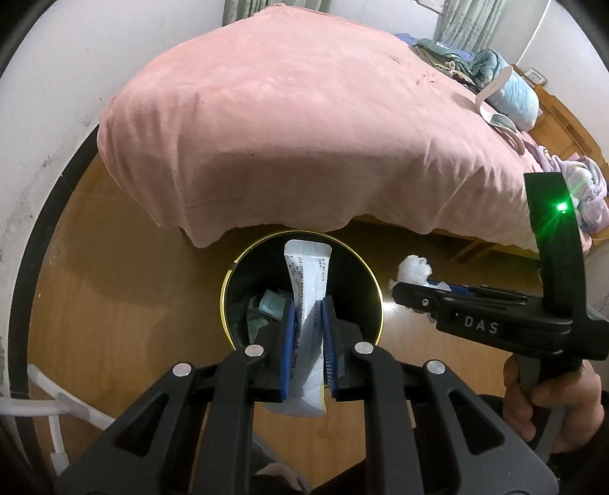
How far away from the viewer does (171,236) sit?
0.587 m

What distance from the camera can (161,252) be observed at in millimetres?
560

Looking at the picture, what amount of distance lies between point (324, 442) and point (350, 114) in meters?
0.680

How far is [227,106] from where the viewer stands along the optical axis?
0.249 metres

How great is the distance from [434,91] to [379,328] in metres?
0.808

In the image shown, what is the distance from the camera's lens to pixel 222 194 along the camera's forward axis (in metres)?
0.311

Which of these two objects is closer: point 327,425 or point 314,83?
point 314,83

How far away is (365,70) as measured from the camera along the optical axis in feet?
1.512

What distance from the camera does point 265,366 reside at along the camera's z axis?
2.96 inches

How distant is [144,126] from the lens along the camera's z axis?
243 millimetres

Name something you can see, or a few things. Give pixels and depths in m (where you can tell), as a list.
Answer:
- pink cover (304, 126): 0.263 m
- dark skirting (72, 166)
- white printed wrapper (307, 274)

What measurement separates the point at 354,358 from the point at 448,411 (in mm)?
39

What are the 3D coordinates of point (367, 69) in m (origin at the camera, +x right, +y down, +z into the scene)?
(0.172, -0.482, 0.479)

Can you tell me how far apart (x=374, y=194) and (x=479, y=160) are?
22.5 cm

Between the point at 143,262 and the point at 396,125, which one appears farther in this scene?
the point at 143,262

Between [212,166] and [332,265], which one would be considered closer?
[212,166]

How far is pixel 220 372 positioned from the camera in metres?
0.066

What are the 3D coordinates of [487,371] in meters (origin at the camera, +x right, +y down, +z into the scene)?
(0.697, 0.472, 0.586)
